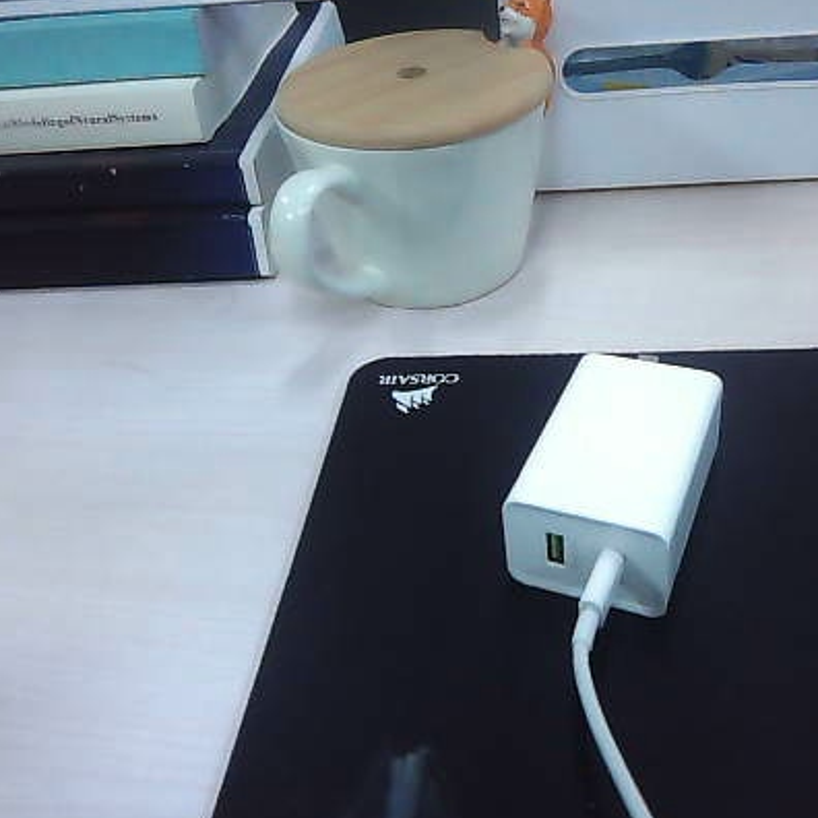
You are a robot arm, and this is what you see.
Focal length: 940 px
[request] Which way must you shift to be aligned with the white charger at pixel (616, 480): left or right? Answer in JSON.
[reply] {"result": "right"}
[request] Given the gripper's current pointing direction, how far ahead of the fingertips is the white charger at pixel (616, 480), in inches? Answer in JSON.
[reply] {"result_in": 5.2}
